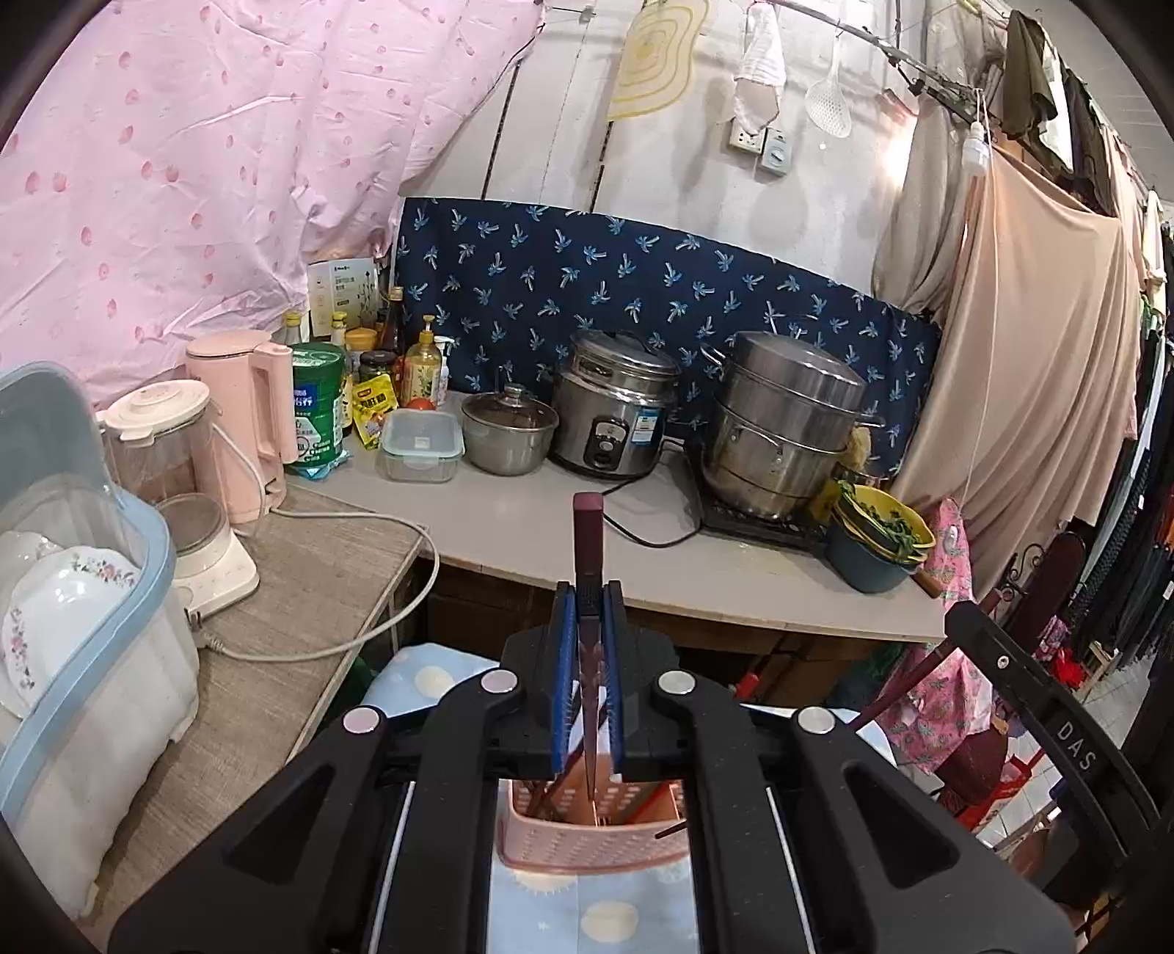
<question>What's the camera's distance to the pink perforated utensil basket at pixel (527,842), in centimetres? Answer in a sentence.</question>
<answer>The camera is separated from the pink perforated utensil basket at pixel (527,842) by 25.3 centimetres.</answer>
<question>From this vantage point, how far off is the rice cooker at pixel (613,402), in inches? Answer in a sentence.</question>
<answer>The range from the camera to the rice cooker at pixel (613,402) is 32.3 inches.</answer>
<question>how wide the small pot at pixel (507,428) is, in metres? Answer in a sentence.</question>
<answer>The small pot at pixel (507,428) is approximately 0.173 metres in width.</answer>
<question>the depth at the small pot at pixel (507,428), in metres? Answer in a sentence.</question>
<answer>The estimated depth of the small pot at pixel (507,428) from the camera is 0.792 metres.</answer>
